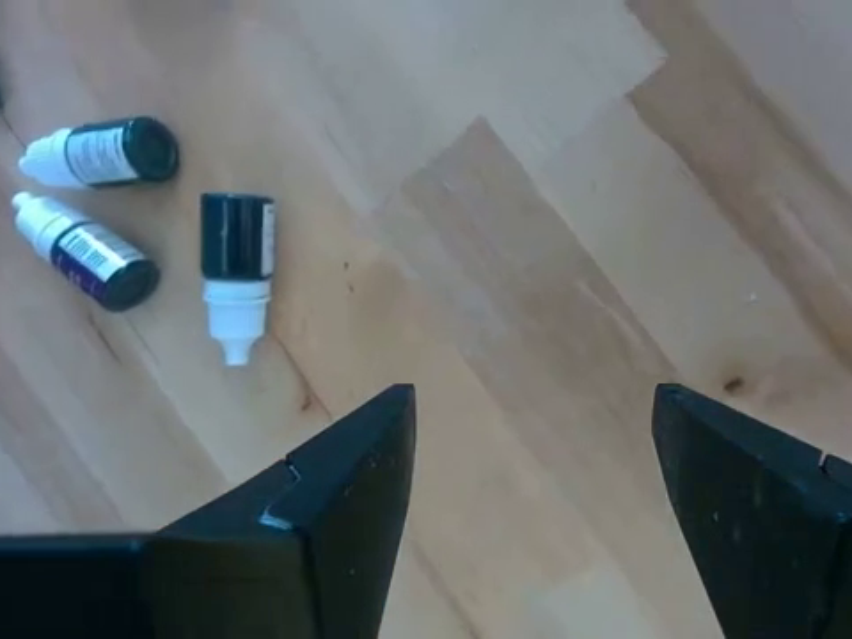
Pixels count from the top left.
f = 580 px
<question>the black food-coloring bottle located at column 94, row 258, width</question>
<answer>The black food-coloring bottle located at column 94, row 258 is roughly 0.017 metres across.</answer>
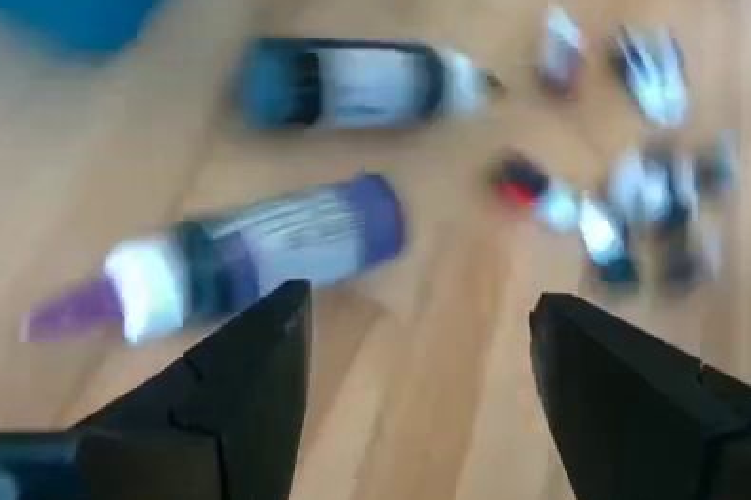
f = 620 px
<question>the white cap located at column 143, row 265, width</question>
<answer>The white cap located at column 143, row 265 is roughly 0.018 metres across.</answer>
